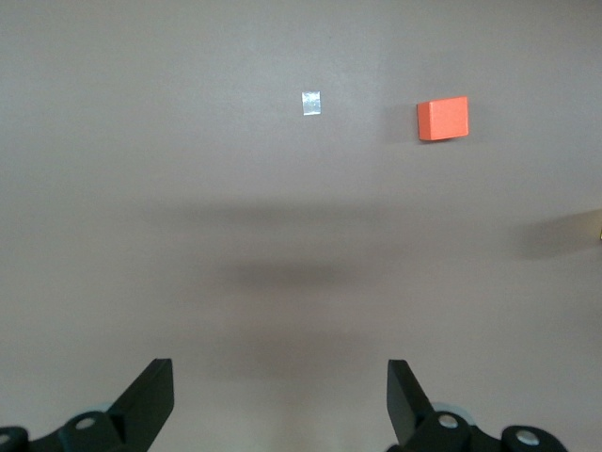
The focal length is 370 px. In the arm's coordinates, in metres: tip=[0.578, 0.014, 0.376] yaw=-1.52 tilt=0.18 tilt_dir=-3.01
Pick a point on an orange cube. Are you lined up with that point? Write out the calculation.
Orange cube: pixel (442, 117)
Spot straight below the gripper: (292, 204)
Gap right in the picture ≈ 0.195 m
Gap up in the picture ≈ 0.115 m
Picture right, in the arm's axes = (cos(yaw), sin(yaw)) = (cos(-1.52), sin(-1.52)) = (0.051, -0.999)
Picture up, in the arm's axes = (-sin(yaw), cos(yaw)) = (0.999, 0.051)
Move = gap right × picture right + gap up × picture up = 0.195 × (0.051, -0.999) + 0.115 × (0.999, 0.051) = (0.125, -0.189) m
New position = tip + move = (0.578, 0.014) + (0.125, -0.189) = (0.703, -0.175) m
Length of the move = √(0.125² + (-0.189)²) = 0.227 m
Lined up (within 0.02 m)? 0.227 ≥ 0.02, so no
